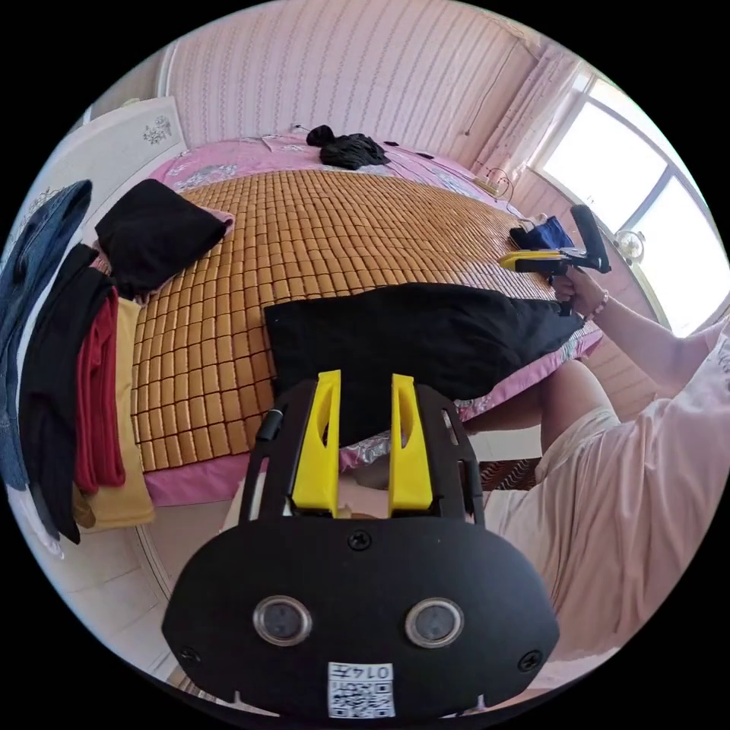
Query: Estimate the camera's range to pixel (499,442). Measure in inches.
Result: 38.8 in
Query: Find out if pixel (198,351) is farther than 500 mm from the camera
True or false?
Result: false
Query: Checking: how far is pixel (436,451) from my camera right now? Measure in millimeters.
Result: 77 mm
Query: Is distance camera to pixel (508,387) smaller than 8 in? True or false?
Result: false
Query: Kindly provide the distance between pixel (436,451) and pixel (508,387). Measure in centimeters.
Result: 43.9 cm
